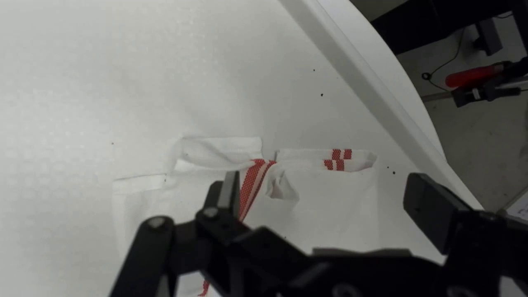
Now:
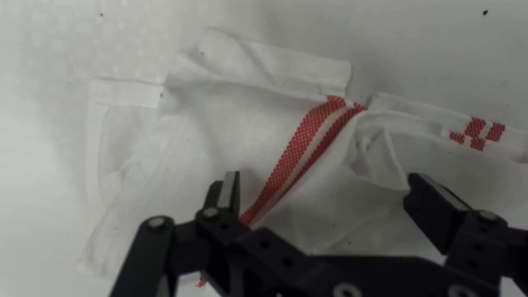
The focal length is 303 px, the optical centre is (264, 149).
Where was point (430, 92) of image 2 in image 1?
[306, 142]
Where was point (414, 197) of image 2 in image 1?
on the gripper
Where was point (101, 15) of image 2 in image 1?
[112, 143]
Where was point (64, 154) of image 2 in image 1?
[100, 231]
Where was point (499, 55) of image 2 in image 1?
[335, 115]
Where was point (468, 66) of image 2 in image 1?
[321, 124]
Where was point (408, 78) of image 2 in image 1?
[293, 137]
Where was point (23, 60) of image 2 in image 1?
[66, 180]
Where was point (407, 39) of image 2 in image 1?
[286, 117]
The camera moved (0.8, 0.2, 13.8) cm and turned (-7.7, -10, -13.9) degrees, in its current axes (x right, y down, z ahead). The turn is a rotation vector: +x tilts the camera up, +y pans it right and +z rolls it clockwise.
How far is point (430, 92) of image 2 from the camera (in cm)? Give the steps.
Same point in image 1: (306, 142)
Lens distortion: small
Corrected for the turn = (306, 142) rotated by (7.7, 10, 13.9) degrees = (368, 118)
Parallax in x = 368 − 430 = -62 px
Pixels from centre = 368 − 264 = 104 px
Depth = (focal length × move right − pixels from centre × move ahead) ÷ parallax = (303 × 0.8 − 104 × 13.8) ÷ (-62) = (242.4 − 1435.2) ÷ (-62) = -1192.8 ÷ (-62) = 19.2 cm
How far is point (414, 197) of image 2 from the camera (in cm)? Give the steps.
Same point in image 1: it moves with the camera, so can't triangulate
Depth by eye ≈ 15.2 cm
